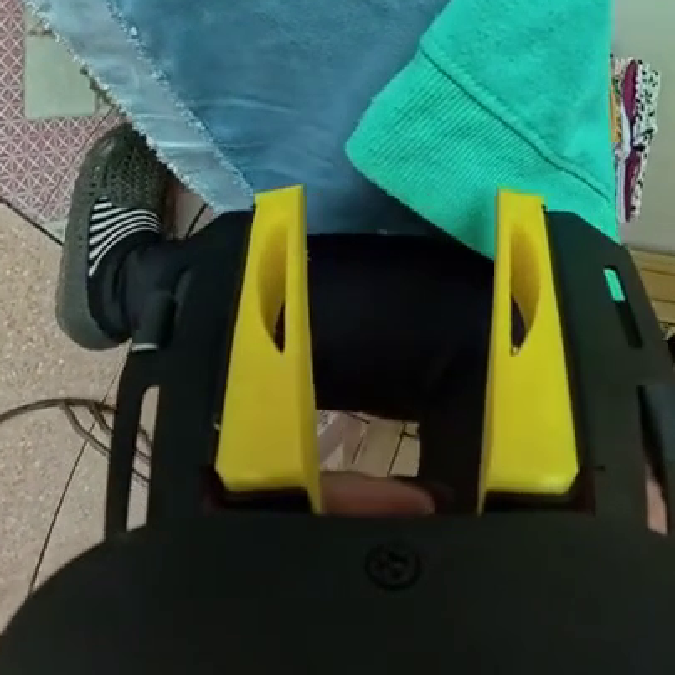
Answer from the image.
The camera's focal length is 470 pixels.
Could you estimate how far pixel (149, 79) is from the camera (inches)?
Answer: Roughly 13.0 inches.
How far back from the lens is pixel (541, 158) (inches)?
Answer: That's 8.6 inches.
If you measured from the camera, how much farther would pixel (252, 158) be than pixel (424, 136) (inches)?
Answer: It's 7.2 inches deeper.
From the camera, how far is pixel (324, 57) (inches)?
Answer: Around 9.7 inches.
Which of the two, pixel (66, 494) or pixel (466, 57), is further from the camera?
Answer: Pixel (66, 494) is farther.
